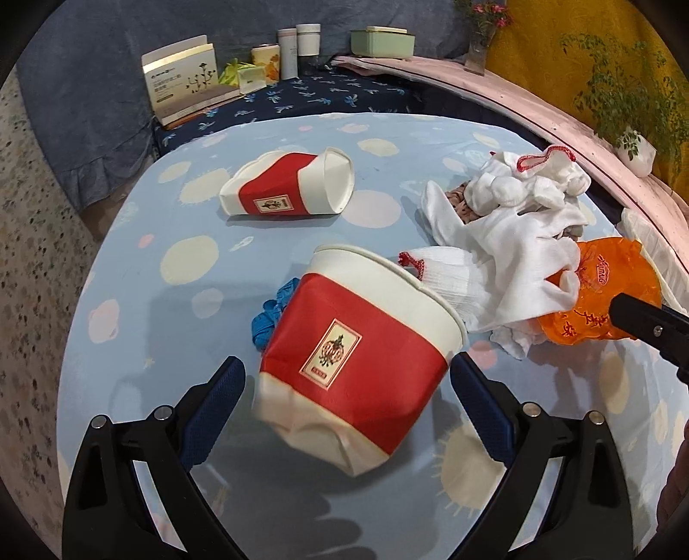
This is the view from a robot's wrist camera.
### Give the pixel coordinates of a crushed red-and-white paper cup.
(358, 366)

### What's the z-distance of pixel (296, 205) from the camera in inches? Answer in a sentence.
That's 7.0 in.

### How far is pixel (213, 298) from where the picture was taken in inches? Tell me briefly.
Looks like 6.4 in.

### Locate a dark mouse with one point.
I don't see a dark mouse.

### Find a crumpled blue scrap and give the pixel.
(269, 315)

